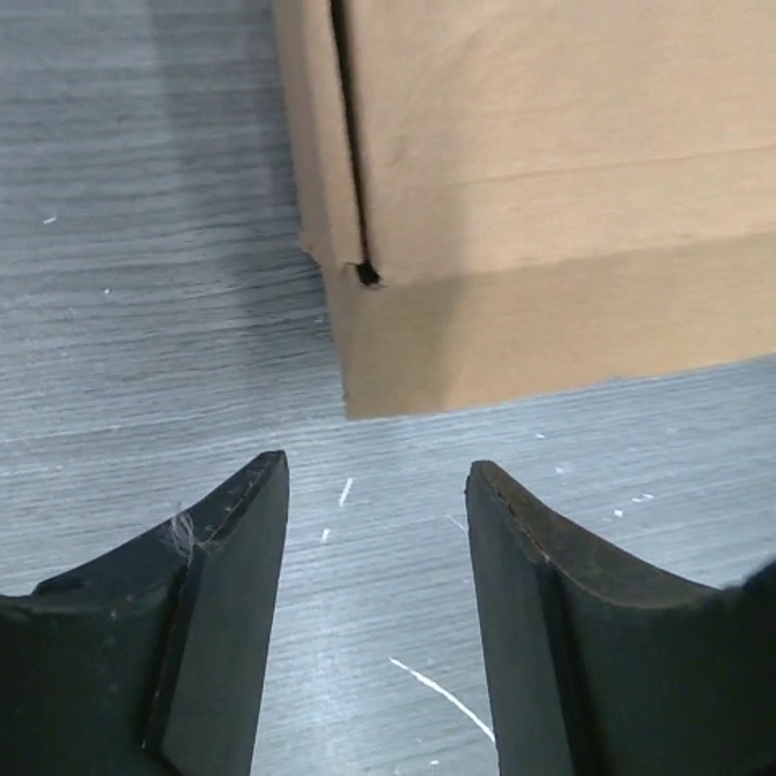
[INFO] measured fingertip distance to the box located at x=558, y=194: 7.2 cm
